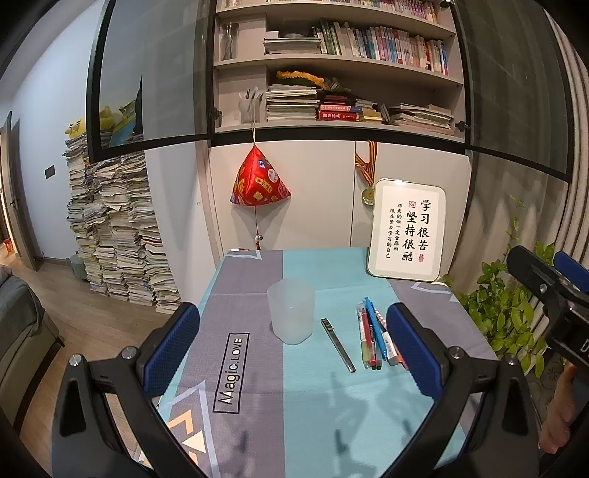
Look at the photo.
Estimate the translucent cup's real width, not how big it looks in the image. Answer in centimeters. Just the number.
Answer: 7.1
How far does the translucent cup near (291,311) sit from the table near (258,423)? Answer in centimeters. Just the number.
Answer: 17.6
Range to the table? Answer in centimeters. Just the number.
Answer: 22.4
